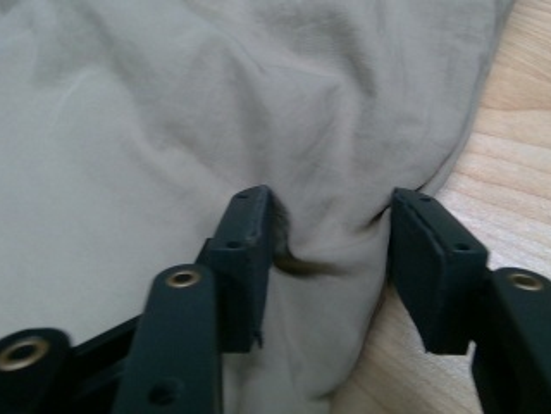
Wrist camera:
need distance the spot at pixel (286, 318) to the cloth at (107, 130)
No need to be exact. 8 cm
Please identify which of the spot at pixel (224, 159) and the spot at pixel (286, 318) is nearest the camera. The spot at pixel (286, 318)
Does the spot at pixel (291, 321) or the cloth at (107, 130) sit farther from the camera? The cloth at (107, 130)
Can you estimate how far the spot at pixel (224, 159) is from the spot at pixel (291, 321)? No need to be exact. 5 cm
Given 20 cm, is the spot at pixel (546, 106) nearer the camera than that? Yes or no? Yes
